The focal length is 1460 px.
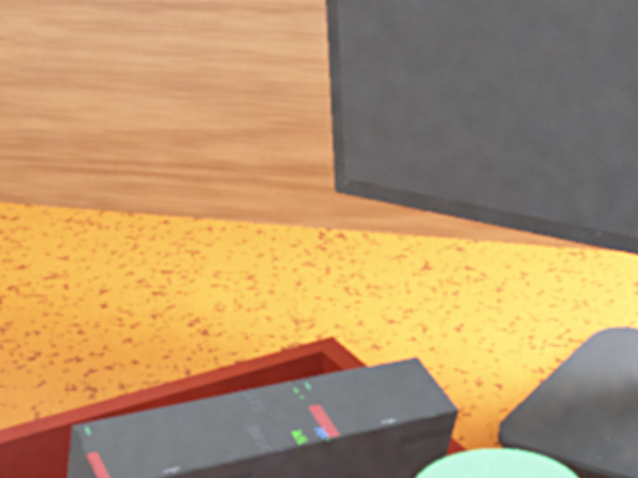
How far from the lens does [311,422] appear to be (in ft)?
2.091

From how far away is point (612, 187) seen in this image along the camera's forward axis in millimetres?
822

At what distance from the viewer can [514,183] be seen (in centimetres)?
85.9

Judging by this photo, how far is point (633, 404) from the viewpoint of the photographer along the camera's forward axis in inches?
33.84

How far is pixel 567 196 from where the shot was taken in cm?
84.1

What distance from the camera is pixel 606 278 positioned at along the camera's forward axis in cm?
104.3

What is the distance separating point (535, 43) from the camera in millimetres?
817

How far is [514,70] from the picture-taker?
2.727 ft

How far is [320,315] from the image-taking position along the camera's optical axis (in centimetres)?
101.2

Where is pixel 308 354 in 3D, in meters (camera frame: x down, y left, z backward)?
(0.063, 0.006, -0.801)
